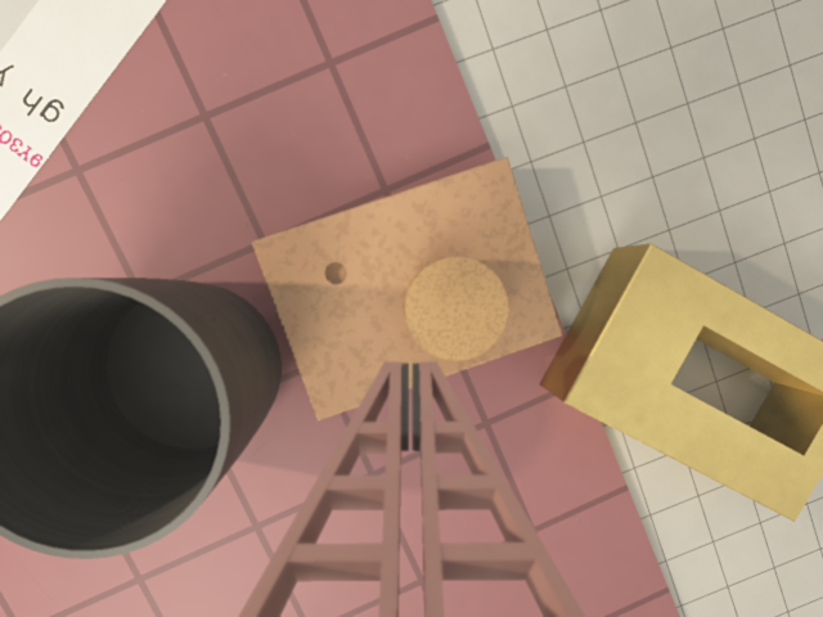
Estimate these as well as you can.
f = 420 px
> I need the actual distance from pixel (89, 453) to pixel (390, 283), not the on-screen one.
11.1 centimetres
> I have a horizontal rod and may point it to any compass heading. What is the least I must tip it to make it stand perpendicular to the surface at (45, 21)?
90 deg
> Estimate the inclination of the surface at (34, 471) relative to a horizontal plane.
90 deg
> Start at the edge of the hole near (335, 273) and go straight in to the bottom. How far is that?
0.3 centimetres
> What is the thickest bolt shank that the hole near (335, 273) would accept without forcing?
0.8 centimetres
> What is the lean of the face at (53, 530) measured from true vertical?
0 deg
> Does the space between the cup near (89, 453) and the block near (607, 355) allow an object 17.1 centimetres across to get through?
No
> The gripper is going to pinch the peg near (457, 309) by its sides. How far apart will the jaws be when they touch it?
3.3 centimetres
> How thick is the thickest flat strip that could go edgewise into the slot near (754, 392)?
2.3 centimetres
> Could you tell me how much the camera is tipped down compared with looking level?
84 deg
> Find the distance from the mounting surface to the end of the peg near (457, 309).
1.5 centimetres
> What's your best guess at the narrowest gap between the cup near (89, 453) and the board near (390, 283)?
0.7 centimetres
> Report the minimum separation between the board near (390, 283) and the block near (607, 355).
0.7 centimetres
